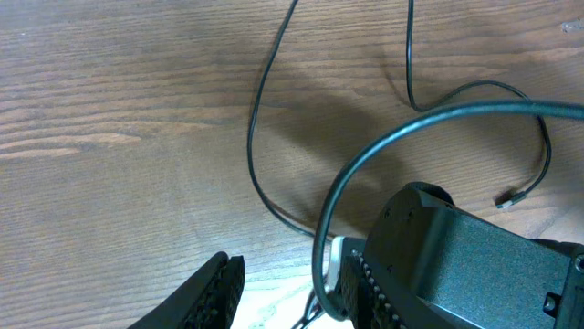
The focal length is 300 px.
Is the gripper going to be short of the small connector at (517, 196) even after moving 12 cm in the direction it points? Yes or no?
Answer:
yes
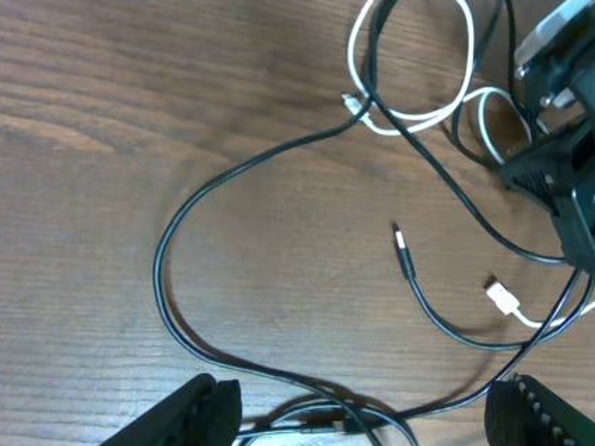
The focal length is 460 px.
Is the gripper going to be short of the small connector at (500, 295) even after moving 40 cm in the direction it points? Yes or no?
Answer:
no
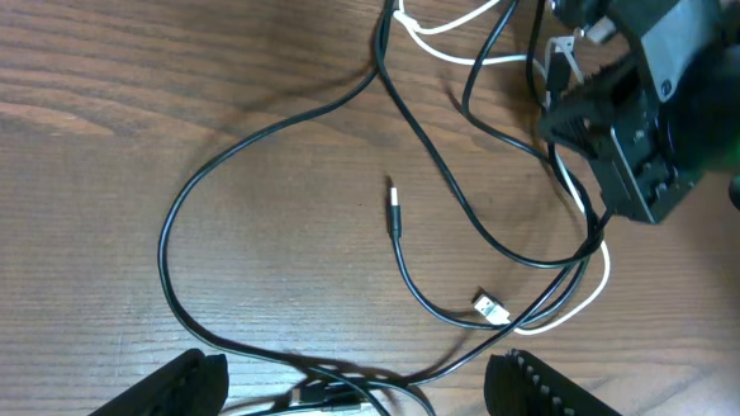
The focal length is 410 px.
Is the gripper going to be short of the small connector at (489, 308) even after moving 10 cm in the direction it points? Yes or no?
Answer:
yes
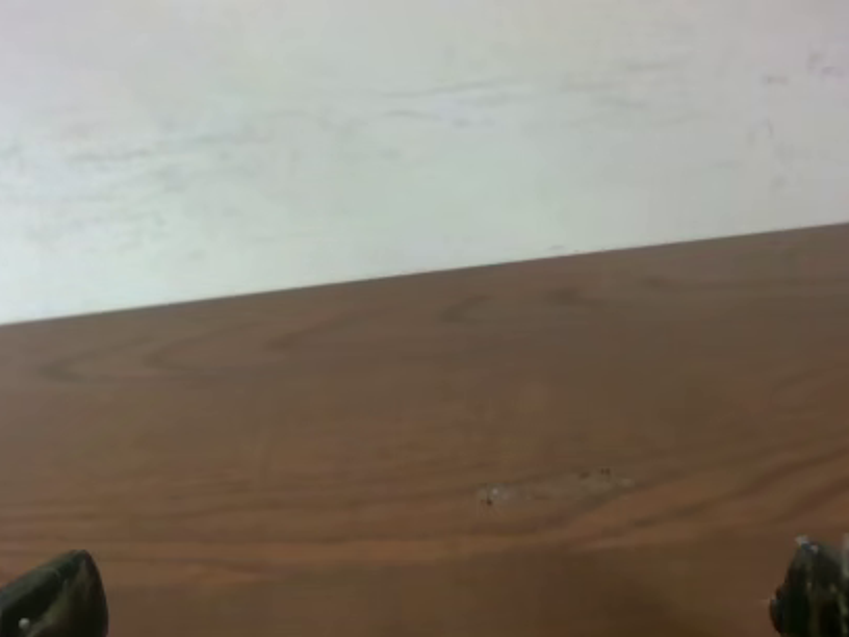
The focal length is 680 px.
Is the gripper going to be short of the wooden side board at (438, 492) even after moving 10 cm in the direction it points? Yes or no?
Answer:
yes
